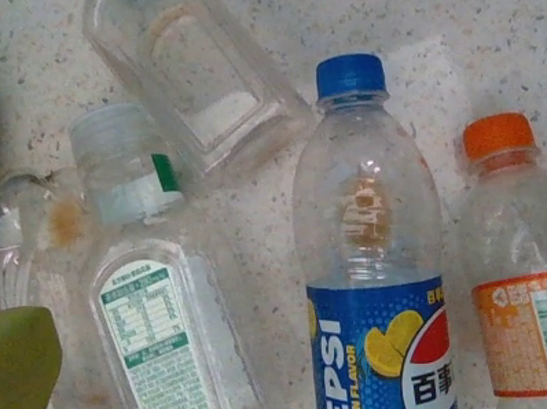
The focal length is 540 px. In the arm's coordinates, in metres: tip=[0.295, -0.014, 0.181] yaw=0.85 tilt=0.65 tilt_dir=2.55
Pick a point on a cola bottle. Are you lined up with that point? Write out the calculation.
Cola bottle: at (374, 253)
Spot straight below the gripper: (350, 277)
Error right in the picture: about 0.010 m
Error up in the picture: about 0.009 m
Picture right, in the arm's axes = (cos(yaw), sin(yaw)) = (cos(0.85), sin(0.85)) = (0.660, 0.751)
Picture up, in the arm's axes = (-sin(yaw), cos(yaw)) = (-0.751, 0.660)
Move = error right * picture right + error up * picture up = 0.010 * (0.660, 0.751) + 0.009 * (-0.751, 0.660) = (0.000, 0.013) m
Goal = tip + move = (0.295, -0.014) + (0.000, 0.013) = (0.295, -0.001) m
Length of the move = sqrt(0.000^2 + 0.013^2) = 0.013 m
Lined up (within 0.02 m)? 0.013 < 0.02, so yes
